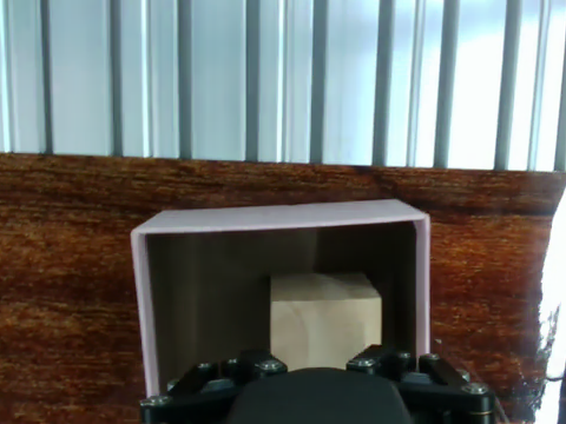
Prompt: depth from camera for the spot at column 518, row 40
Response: 32.7 cm

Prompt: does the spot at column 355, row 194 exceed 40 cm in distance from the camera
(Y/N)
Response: N

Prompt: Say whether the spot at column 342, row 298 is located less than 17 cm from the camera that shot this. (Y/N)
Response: N

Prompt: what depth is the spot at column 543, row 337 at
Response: 35.4 cm

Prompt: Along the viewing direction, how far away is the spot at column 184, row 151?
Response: 33.1 cm

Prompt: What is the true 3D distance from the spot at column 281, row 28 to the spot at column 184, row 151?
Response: 9.4 cm

